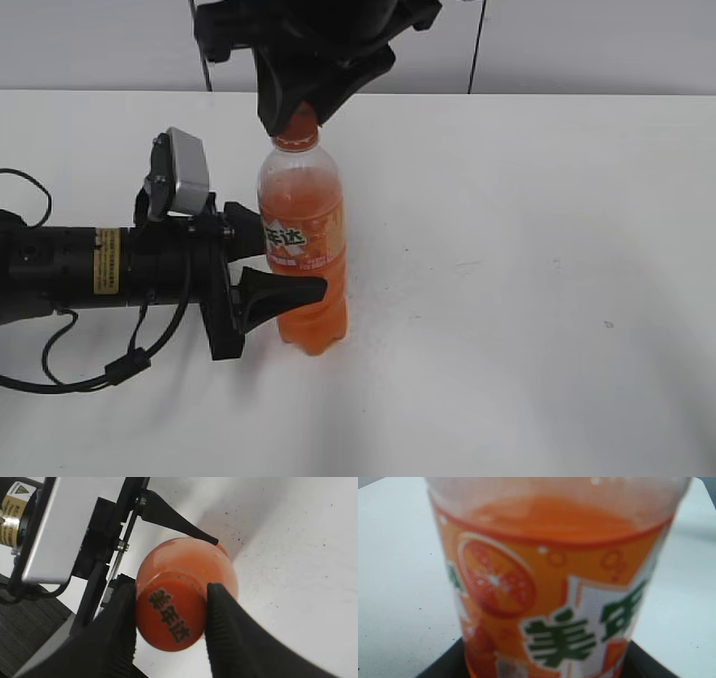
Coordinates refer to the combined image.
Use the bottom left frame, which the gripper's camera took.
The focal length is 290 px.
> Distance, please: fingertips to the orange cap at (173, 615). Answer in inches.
Around 0.3 inches.
